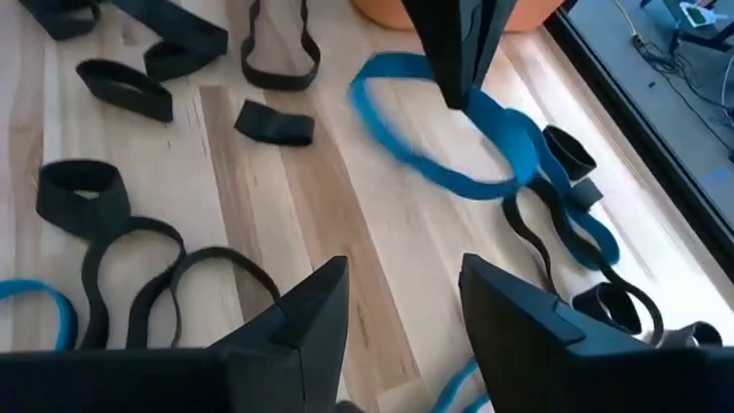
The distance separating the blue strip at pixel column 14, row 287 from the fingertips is 0.19 meters.
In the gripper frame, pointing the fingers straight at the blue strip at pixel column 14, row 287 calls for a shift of 0.18 meters to the left and 0.04 meters down.
